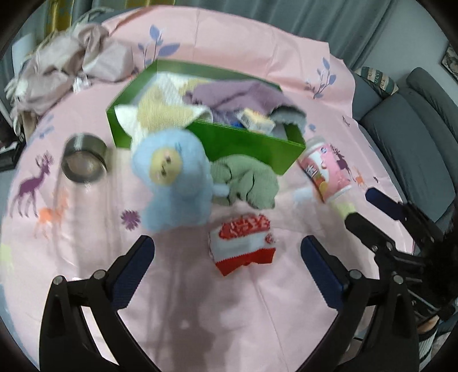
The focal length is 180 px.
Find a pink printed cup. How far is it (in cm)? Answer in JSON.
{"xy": [326, 171], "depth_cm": 25.2}
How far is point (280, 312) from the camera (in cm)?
15.8
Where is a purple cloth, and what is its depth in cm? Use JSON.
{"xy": [238, 94], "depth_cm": 25.6}
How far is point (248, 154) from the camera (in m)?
0.23
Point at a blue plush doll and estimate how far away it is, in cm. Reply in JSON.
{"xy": [172, 180], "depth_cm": 13.1}
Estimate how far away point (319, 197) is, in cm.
27.4
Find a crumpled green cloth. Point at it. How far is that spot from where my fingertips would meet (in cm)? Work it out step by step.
Where the fingertips would meet: at (229, 233), depth ≈ 13.1 cm
Crumpled green cloth: at (246, 180), depth ≈ 21.0 cm
Ahead = object depth - fingertip depth = 21.0 - 13.1 = 7.9 cm
Right of the fingertips ≈ 2.0 cm
Down from the fingertips ≈ -4.3 cm
Distance = √(ahead² + right² + down²) = √(7.9² + 2.0² + (-4.3)²) = 9.2 cm
